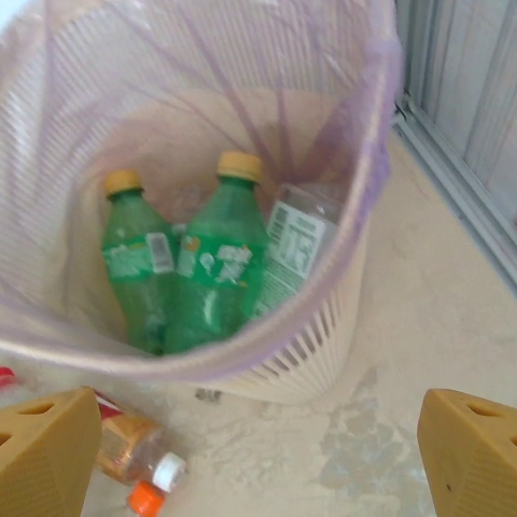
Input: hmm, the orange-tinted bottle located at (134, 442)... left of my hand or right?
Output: Left
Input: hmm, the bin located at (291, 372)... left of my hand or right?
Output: Right
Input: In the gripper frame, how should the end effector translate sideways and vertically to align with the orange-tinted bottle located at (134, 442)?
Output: 115mm left, 254mm down
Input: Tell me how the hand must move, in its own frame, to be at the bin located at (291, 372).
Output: 18mm right, 92mm down, 114mm forward
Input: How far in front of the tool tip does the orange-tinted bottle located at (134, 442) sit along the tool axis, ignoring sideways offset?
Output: 198mm
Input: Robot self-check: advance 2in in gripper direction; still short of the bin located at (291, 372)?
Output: Yes
